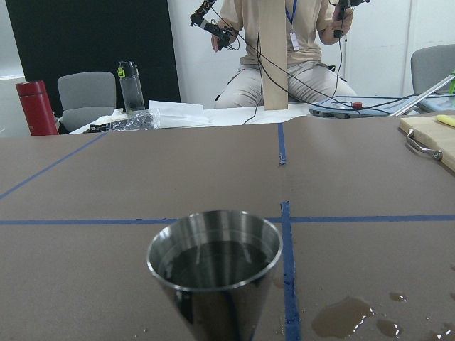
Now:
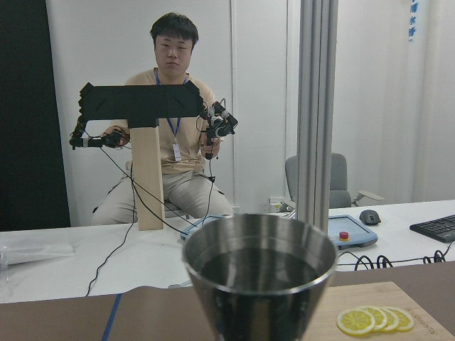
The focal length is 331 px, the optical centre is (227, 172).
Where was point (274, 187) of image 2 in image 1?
[389, 93]
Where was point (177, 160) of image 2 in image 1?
[295, 50]
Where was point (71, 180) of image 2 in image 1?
[183, 88]
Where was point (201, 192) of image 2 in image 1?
[324, 78]
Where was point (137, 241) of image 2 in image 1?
[266, 116]
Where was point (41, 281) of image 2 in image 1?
hidden
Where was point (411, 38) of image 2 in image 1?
out of view
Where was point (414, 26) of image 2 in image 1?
out of view
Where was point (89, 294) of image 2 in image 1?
hidden
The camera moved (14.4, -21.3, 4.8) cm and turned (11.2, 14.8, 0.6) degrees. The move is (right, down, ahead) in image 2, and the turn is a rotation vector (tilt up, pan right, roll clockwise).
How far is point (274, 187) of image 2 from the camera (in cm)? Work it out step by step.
Same point in image 1: (389, 93)
Lens distortion: small
Without the rotation = (389, 93) rotated by (-11.2, -14.8, -0.6) degrees = (290, 162)
Shift in y = 162 - 187 = -25 px
Pixels from centre = 162 - 172 = -10 px
Depth = (focal length * move down - pixels from centre * move ahead) / shift = (331 * (-21.3) - (-10) * 4.8) / (-25) = (-7050.3 - (-48)) / (-25) = -7002.3 / (-25) = 280.1 cm
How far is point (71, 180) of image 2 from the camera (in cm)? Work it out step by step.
Same point in image 1: (183, 88)
Lens distortion: small
Without the rotation = (183, 88) rotated by (-11.2, -14.8, -0.6) degrees = (93, 152)
Shift in y = 152 - 180 = -28 px
Pixels from centre = 152 - 172 = -20 px
Depth = (focal length * move down - pixels from centre * move ahead) / shift = (331 * (-21.3) - (-20) * 4.8) / (-28) = (-7050.3 - (-96)) / (-28) = -6954.3 / (-28) = 248.4 cm
